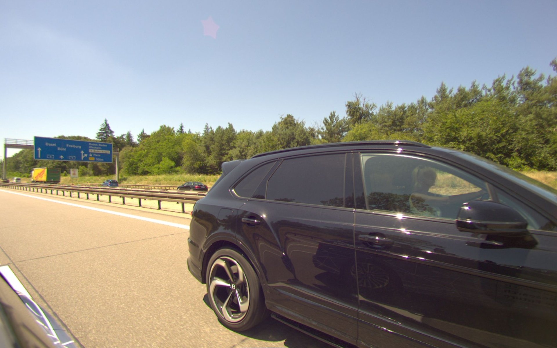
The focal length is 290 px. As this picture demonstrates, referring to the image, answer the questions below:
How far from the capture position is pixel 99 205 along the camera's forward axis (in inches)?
586

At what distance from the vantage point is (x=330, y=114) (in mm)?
53524

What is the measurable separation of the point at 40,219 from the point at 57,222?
4.07ft

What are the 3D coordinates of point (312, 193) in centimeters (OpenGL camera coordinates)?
(52, -27, -386)

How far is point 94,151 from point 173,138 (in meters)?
17.9

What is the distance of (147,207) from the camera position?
1356 cm

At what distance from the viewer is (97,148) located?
65.8 metres

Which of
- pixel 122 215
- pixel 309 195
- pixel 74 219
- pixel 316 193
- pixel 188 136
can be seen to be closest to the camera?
pixel 309 195

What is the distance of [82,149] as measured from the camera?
209ft

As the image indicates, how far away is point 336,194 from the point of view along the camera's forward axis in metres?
3.83

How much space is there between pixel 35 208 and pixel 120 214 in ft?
20.1

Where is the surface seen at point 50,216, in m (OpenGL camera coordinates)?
(-8.43, -1.58, -10.90)

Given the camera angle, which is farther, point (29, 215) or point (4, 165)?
point (4, 165)

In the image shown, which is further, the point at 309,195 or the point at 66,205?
the point at 66,205

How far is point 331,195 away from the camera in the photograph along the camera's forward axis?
338 centimetres

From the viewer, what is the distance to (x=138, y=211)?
12029 millimetres

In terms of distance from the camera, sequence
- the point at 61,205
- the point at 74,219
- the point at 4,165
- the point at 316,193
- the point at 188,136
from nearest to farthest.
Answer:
the point at 316,193 < the point at 74,219 < the point at 61,205 < the point at 4,165 < the point at 188,136

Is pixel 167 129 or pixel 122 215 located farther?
pixel 167 129

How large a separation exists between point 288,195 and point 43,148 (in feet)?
238

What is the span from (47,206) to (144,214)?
7.47 m

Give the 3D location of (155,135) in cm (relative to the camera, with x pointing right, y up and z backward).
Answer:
(-3200, 974, -7800)

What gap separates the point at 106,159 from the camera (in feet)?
221

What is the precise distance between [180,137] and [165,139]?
3.96 m
